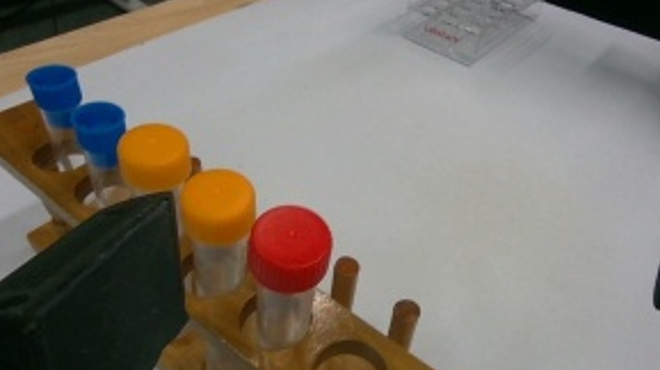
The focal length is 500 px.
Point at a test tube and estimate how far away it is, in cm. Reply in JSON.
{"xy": [51, 78], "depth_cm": 17.8}
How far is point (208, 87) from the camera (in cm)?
39.8
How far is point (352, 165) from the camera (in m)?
0.347
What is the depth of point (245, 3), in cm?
55.7
